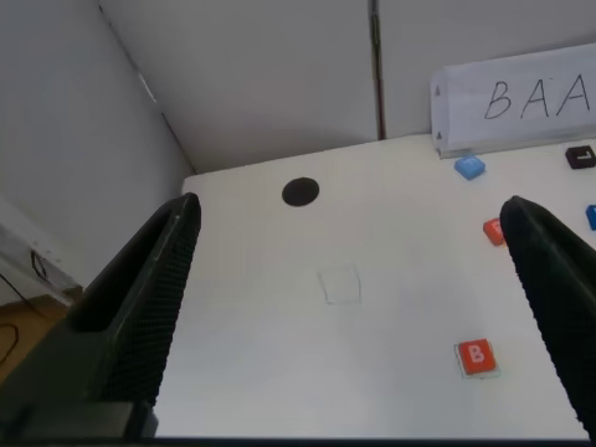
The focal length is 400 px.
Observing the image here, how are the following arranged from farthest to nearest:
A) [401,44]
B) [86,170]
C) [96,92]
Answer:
[401,44], [96,92], [86,170]

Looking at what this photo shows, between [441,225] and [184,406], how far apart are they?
39.2 cm

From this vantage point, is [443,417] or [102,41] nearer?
[443,417]

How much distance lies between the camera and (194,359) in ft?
1.630

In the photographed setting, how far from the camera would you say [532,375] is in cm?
40.5

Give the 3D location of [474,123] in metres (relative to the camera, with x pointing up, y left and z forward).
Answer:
(0.148, -0.262, 0.580)

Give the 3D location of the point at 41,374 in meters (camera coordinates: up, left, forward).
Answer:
(-0.026, 0.044, 0.070)

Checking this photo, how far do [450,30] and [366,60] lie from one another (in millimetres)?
114

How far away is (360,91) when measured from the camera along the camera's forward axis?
58.8cm

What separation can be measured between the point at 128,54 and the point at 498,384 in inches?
24.18

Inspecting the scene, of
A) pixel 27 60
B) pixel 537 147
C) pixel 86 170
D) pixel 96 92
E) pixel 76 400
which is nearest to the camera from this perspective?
pixel 76 400

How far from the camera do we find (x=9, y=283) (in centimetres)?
131.7

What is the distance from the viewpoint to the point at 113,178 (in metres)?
0.501

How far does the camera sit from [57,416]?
0.064 meters

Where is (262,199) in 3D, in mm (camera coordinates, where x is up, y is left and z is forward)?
(38, 54, 633)

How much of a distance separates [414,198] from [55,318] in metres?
1.433

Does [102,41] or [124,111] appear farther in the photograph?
[124,111]

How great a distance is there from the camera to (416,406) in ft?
1.351

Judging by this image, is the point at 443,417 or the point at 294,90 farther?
the point at 294,90

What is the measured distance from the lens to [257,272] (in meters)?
0.554

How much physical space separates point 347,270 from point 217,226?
21.6 centimetres

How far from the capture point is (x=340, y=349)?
46.5 cm

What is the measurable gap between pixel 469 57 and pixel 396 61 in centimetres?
10.3
